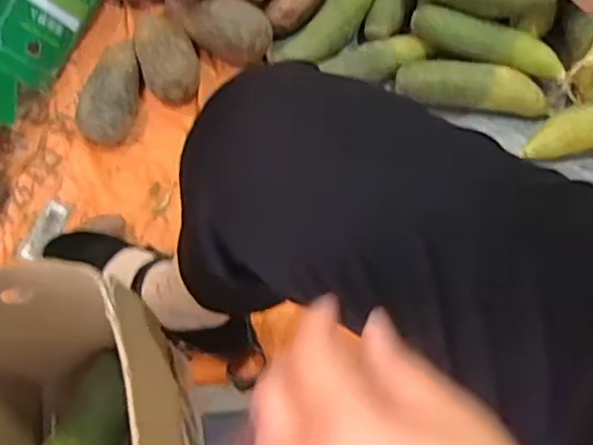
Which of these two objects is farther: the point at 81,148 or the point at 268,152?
the point at 81,148

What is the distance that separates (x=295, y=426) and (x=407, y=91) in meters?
0.648

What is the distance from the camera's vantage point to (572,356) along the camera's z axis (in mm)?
345

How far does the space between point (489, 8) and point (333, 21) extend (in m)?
0.199

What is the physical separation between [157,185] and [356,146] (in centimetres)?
45.8

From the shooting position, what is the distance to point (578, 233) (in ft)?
1.179

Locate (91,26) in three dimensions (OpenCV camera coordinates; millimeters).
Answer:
(-293, -280, 883)

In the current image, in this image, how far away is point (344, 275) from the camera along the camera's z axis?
392mm

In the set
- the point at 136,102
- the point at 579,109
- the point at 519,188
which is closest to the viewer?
the point at 519,188

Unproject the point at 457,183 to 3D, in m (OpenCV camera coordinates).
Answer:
(0.097, -0.024, 0.370)

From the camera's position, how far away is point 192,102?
0.823 meters

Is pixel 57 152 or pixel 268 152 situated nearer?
pixel 268 152

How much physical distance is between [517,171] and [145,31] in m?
0.597

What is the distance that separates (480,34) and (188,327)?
0.512 meters

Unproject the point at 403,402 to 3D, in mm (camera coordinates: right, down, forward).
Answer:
(36, 61, 209)

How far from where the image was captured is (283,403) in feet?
0.727

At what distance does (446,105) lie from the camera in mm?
799

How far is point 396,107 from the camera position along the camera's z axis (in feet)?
1.198

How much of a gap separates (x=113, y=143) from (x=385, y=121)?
522 mm

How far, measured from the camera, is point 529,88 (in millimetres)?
780

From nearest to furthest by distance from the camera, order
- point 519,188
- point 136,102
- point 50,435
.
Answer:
point 519,188 < point 50,435 < point 136,102

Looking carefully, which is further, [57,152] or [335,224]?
[57,152]

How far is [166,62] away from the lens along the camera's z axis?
30.88 inches
